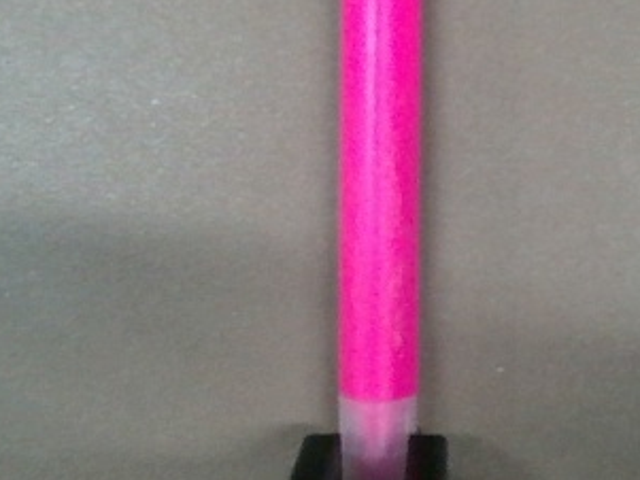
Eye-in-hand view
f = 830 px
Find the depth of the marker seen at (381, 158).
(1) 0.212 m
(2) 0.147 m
2

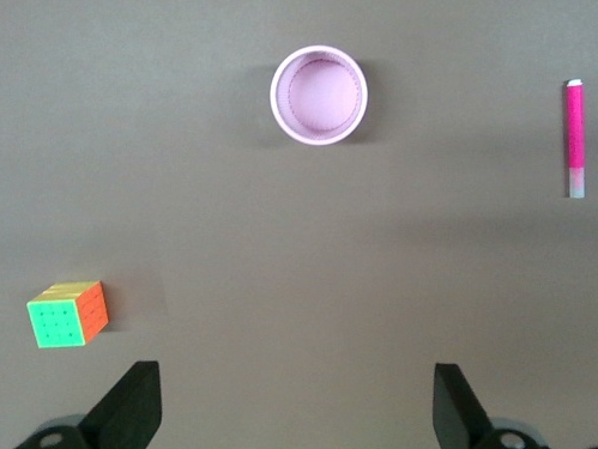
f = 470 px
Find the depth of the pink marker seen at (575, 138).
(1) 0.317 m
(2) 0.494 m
2

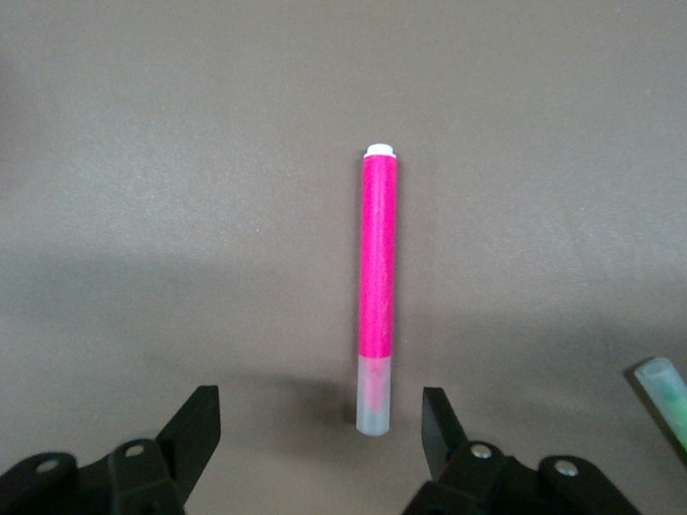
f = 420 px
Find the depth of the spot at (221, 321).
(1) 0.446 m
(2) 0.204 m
2

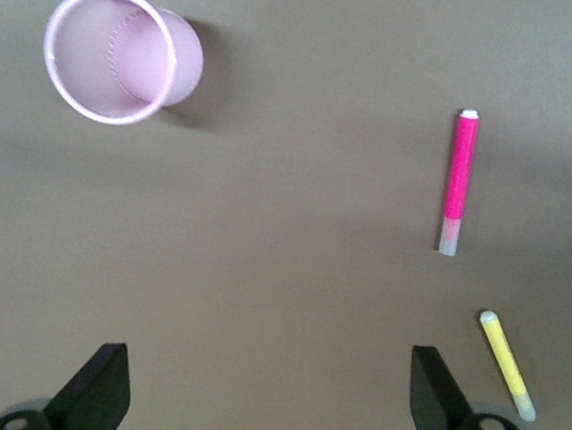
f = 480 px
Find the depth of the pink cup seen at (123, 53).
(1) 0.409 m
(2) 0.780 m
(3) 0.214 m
1

